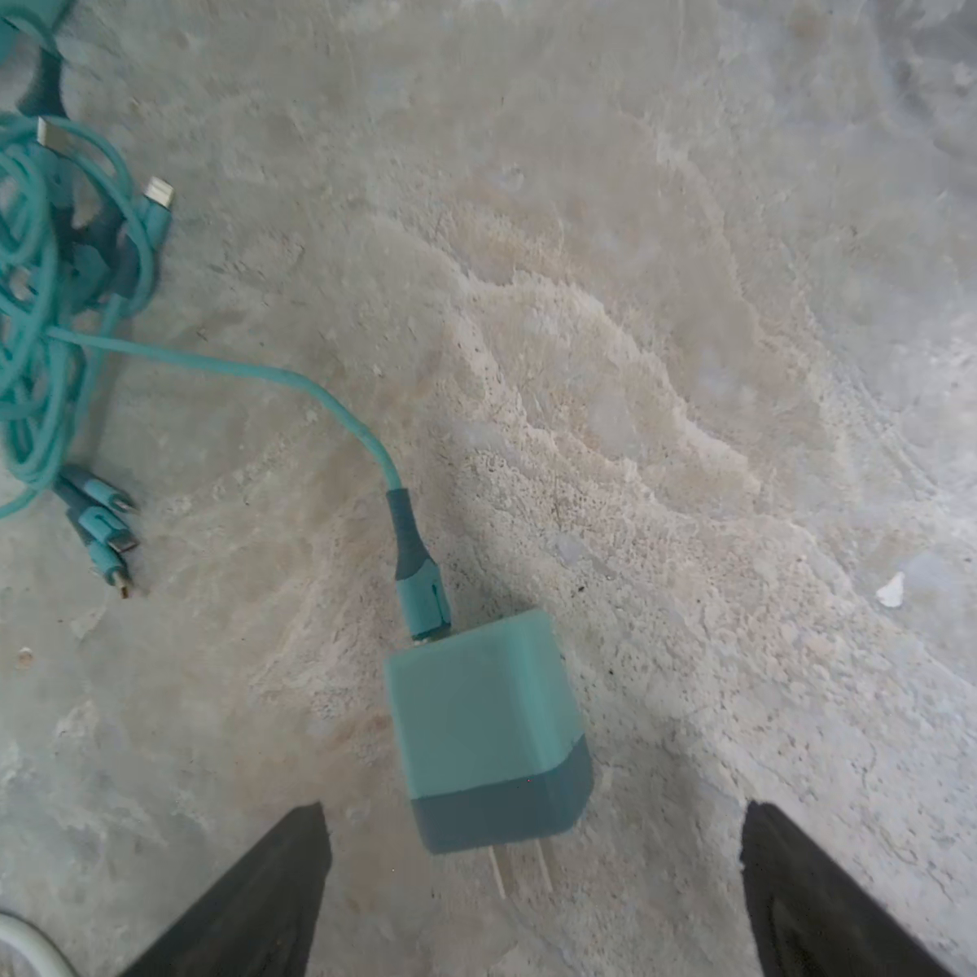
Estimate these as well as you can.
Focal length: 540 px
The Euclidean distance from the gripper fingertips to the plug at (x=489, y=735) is 0.033 m.
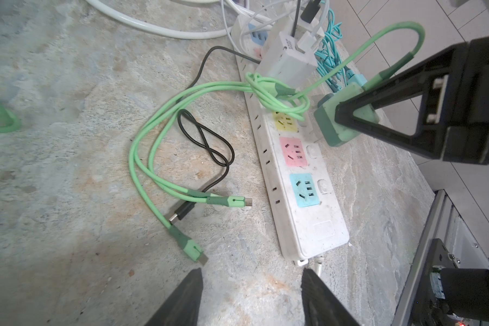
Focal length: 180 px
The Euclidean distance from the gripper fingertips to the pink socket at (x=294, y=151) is 0.147 m.
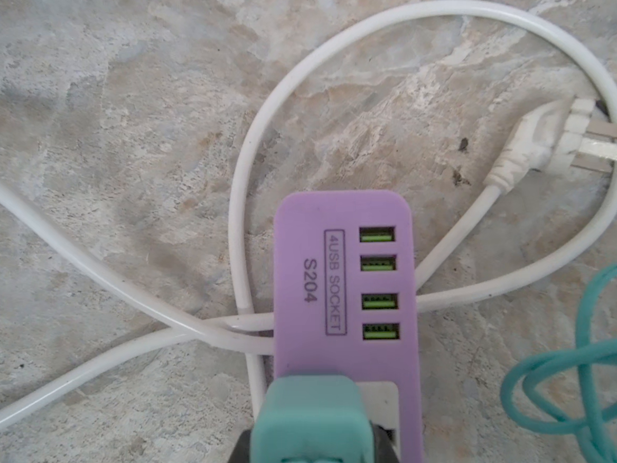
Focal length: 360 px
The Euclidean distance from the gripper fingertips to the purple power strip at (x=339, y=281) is 0.049 m.
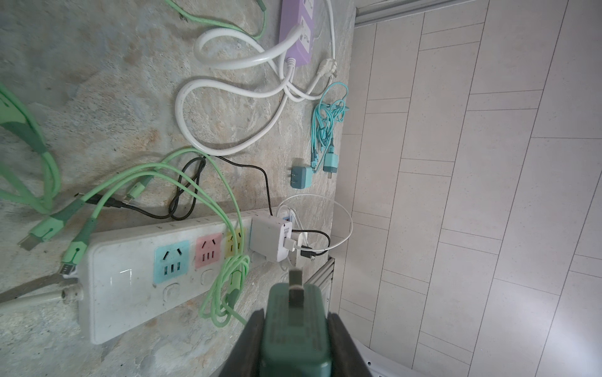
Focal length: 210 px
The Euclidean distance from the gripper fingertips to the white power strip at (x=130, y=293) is 0.161 m.
